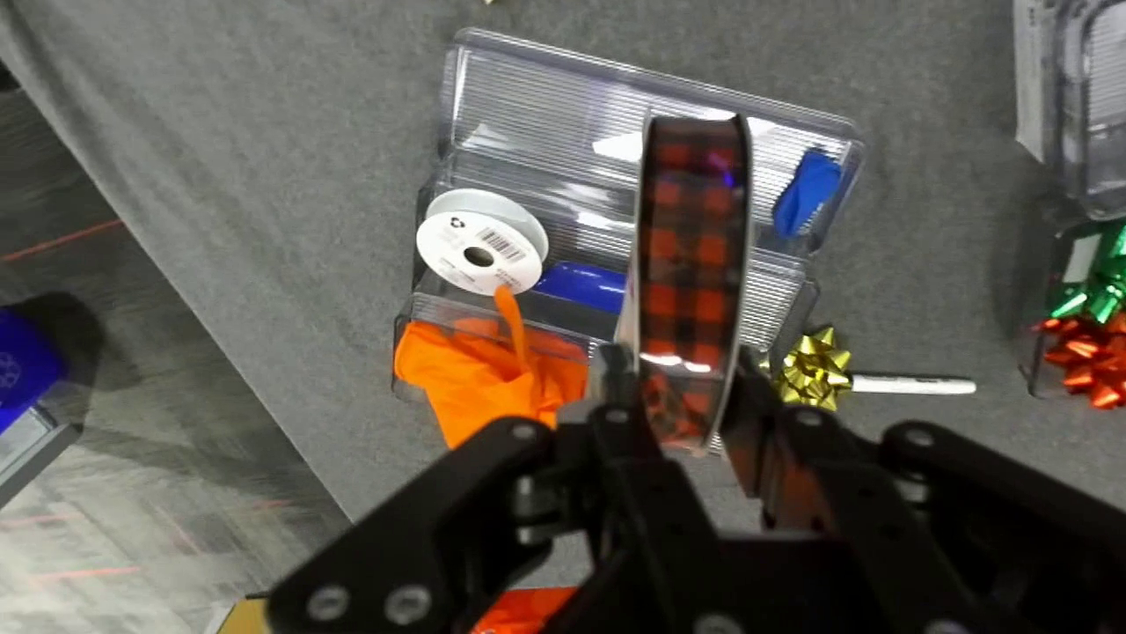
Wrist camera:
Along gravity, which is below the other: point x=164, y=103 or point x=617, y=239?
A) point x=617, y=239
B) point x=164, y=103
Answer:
B) point x=164, y=103
